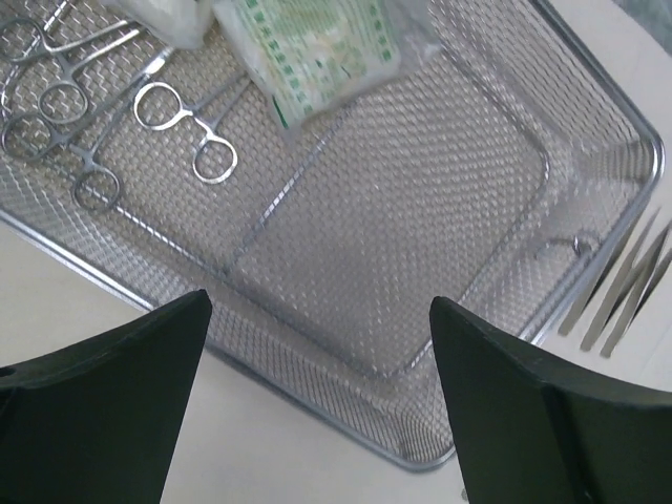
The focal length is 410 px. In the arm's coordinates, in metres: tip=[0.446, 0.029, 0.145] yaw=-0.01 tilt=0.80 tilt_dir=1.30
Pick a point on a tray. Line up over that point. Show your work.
Tray: pixel (481, 181)
Going straight down, the gripper lands at: (278, 260)
Error right in the picture ≈ 0.144 m
Error up in the picture ≈ 0.054 m
Picture right, in the arm's axes = (cos(yaw), sin(yaw)) = (cos(-0.01), sin(-0.01)) = (1.000, -0.010)
Picture up, in the arm's axes = (-sin(yaw), cos(yaw)) = (0.010, 1.000)
Move = error right × picture right + error up × picture up = 0.144 × (1.000, -0.010) + 0.054 × (0.010, 1.000) = (0.145, 0.053) m
Goal = tip + move = (0.446, 0.029) + (0.145, 0.053) = (0.591, 0.082) m
Distance to move = √(0.145² + 0.053²) = 0.154 m
Already lined up (within 0.02 m)? 0.154 ≥ 0.02, so no
